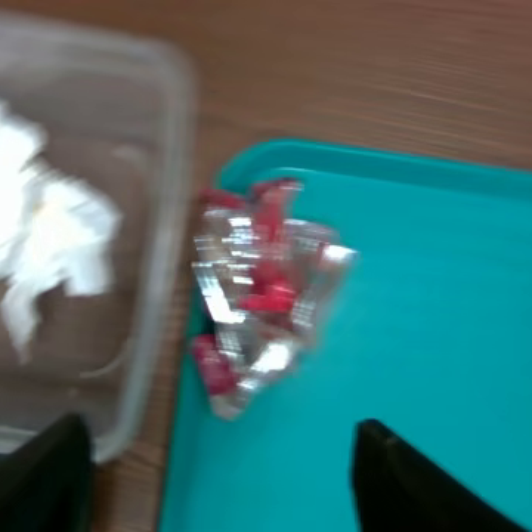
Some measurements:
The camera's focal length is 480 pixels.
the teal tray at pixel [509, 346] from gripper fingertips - 0.267 m
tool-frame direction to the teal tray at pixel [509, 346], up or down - down
